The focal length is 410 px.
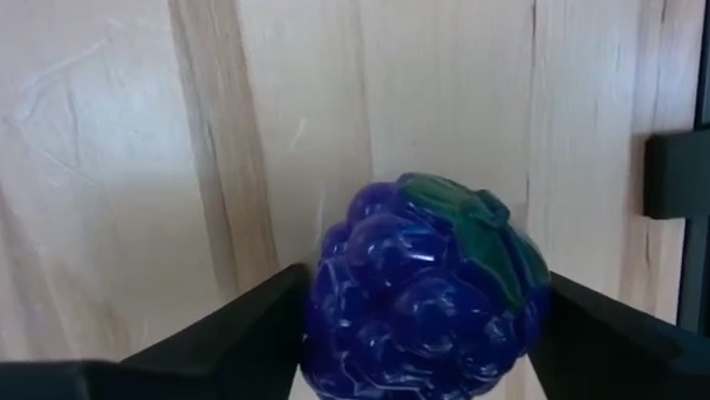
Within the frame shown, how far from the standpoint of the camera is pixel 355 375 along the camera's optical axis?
8.2 centimetres

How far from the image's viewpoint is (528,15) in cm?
10.7

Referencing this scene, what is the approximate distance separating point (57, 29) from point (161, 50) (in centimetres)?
2.1

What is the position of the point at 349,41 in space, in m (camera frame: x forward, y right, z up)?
(0.102, -0.001, 0.039)

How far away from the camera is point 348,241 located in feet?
0.293

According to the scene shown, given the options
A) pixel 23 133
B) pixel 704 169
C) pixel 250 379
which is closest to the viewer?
pixel 250 379

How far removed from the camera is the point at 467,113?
10.9 centimetres

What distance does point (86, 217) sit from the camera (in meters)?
0.101

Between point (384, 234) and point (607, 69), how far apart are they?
85mm

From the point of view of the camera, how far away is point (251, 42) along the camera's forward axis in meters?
0.099

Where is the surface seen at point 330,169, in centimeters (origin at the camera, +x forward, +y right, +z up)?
(10.7, -0.6, 0.8)

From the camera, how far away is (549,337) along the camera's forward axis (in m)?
0.084

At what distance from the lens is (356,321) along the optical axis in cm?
8.1

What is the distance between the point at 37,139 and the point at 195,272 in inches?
1.84

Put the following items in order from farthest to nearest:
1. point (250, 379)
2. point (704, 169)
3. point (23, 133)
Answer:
point (704, 169)
point (23, 133)
point (250, 379)

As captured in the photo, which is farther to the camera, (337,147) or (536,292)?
(337,147)

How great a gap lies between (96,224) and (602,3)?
14.3 cm

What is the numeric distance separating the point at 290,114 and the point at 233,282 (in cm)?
4.6

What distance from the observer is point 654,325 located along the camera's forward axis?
2.61 inches

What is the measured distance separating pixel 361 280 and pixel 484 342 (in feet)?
0.084

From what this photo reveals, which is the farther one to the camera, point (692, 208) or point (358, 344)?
point (692, 208)

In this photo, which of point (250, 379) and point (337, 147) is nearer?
point (250, 379)

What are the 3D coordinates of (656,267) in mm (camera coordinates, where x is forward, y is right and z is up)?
(128, 97, -22)
